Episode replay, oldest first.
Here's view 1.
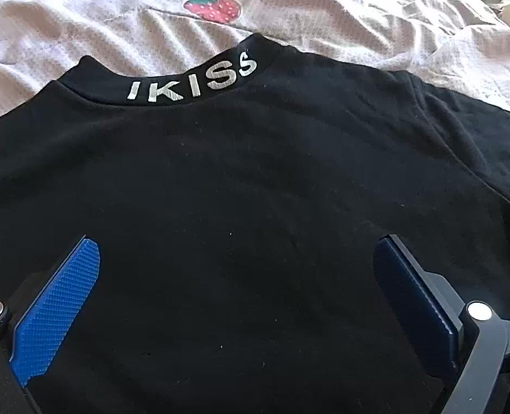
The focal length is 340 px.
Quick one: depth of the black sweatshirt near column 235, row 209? 17.2 centimeters
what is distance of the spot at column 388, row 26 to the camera 29.1 centimeters
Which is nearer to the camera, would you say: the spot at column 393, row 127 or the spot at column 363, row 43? The spot at column 393, row 127
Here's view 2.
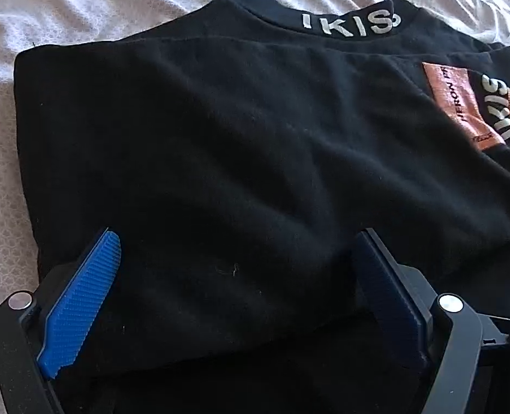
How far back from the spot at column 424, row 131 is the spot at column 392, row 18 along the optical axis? 5.7 centimeters
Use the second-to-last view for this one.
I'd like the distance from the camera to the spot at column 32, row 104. 17.8 centimeters
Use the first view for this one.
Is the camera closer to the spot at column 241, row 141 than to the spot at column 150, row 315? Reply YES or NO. NO
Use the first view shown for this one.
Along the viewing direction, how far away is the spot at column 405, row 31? 28.8 centimeters
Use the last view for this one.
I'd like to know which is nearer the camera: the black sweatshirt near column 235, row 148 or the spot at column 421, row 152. The black sweatshirt near column 235, row 148
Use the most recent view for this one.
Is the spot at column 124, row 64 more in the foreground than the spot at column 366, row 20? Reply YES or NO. YES
